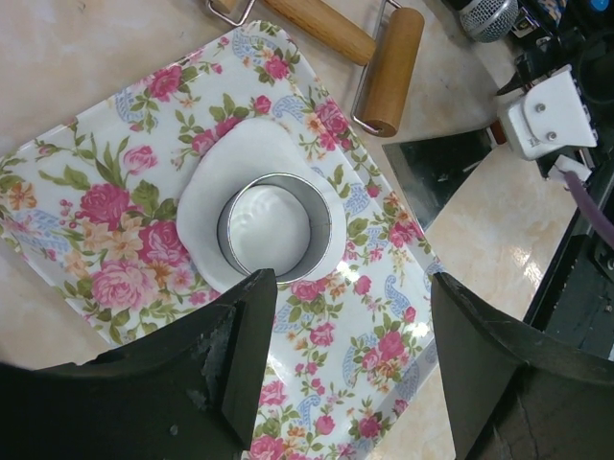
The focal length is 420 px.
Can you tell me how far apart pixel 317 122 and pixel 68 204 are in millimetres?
173

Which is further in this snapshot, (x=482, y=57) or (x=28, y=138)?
(x=482, y=57)

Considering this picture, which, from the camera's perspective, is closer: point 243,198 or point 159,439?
point 159,439

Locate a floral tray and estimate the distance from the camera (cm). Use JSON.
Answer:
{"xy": [360, 345], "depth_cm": 32.3}

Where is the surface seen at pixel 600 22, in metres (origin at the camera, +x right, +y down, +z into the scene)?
(0.361, -0.257, 0.471)

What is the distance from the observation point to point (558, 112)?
24.7 cm

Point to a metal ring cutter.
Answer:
(323, 206)

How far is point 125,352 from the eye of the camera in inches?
3.15

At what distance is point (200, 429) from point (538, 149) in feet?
0.86

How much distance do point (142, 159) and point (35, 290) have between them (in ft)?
0.31

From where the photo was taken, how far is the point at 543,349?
7.6 centimetres

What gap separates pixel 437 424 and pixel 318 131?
271mm

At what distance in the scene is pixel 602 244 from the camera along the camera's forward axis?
461mm

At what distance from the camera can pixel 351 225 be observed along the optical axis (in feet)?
1.07

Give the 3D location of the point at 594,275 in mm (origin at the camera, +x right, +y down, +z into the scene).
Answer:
(341, 54, 456)

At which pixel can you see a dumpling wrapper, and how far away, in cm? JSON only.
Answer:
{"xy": [267, 228], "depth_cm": 29.1}

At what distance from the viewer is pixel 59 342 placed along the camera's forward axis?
0.812 feet

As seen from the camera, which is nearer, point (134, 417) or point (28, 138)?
point (134, 417)

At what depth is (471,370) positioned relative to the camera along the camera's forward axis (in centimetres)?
9.3

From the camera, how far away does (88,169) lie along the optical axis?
0.840 ft
